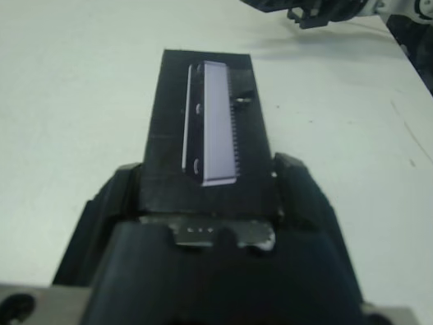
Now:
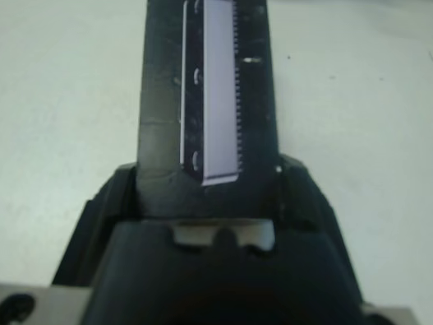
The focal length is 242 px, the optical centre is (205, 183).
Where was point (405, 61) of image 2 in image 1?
[370, 108]
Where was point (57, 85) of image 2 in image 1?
[107, 123]
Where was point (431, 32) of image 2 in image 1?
[394, 85]
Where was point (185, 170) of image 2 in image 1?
moved
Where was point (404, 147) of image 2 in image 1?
[367, 173]
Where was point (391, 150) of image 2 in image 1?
[357, 175]
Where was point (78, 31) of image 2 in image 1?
[121, 86]
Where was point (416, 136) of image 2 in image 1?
[377, 165]
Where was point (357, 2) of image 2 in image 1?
[332, 64]
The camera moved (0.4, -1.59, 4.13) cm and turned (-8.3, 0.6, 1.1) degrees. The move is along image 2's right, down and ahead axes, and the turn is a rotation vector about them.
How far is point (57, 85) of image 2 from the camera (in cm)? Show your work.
Same point in image 1: (107, 123)
Lens distortion: small
With the camera's turn undone = (107, 123) rotated by (8.3, -0.6, -1.1) degrees = (98, 86)
Disparity in x = 98 − 57 = 41 px
Pixels from centre = 98 − 205 = -107 px
Depth = (focal length × move right − pixels from centre × move ahead) / disparity = (242 × 0.4 − (-107) × 4.13) / 41 = (96.8 − (-441.91)) / 41 = 538.71 / 41 = 13.1 cm
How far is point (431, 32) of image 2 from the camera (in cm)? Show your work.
Same point in image 1: (394, 85)
Lens distortion: too large to triangulate
Estimated depth ≈ 20.0 cm
